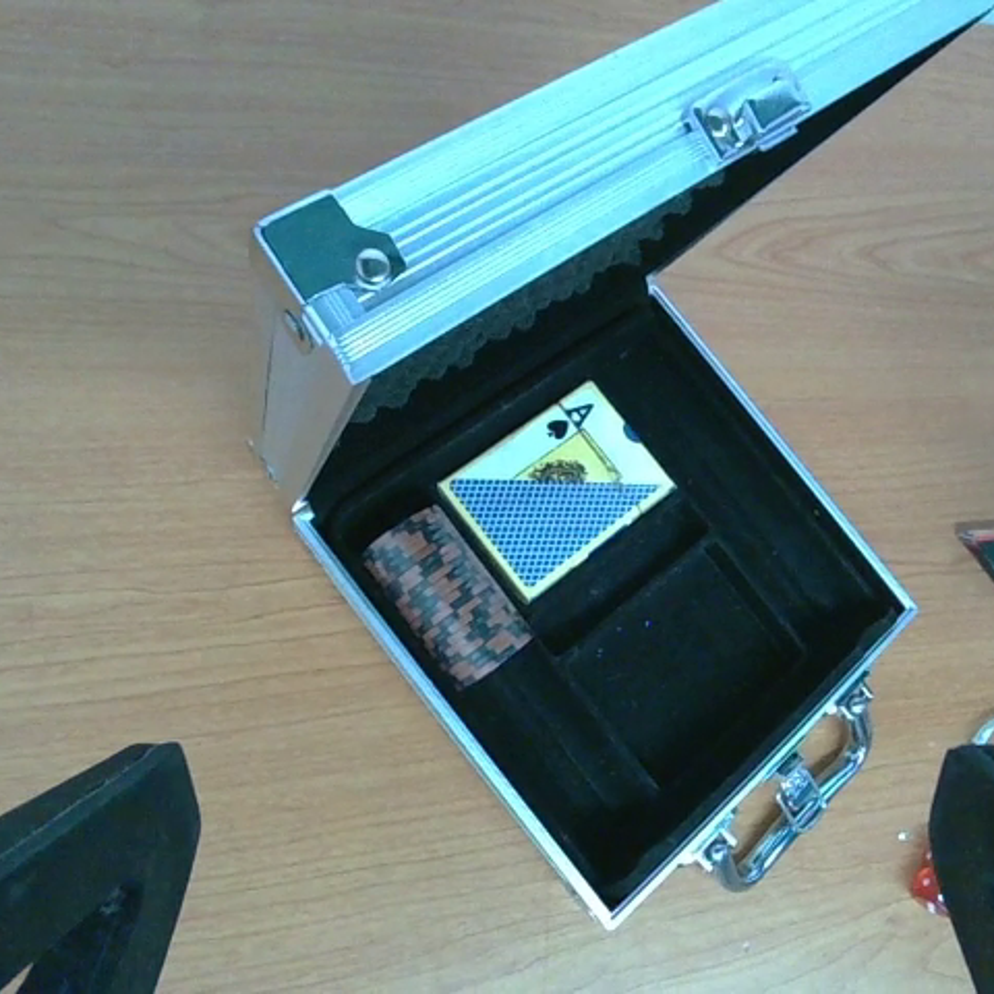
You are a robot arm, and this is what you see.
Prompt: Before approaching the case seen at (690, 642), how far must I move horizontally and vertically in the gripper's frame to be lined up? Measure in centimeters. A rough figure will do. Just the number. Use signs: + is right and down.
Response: 6, 14

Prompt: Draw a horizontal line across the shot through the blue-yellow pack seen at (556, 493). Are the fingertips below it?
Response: Yes.

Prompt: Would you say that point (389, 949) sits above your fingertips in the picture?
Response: No.

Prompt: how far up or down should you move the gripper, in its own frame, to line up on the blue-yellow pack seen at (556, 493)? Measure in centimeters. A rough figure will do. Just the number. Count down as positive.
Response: 8

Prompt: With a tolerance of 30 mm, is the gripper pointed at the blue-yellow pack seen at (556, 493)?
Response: No.

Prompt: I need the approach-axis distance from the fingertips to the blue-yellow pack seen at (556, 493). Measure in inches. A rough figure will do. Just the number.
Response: 10

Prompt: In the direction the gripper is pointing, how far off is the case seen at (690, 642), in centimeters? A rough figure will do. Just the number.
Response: 24

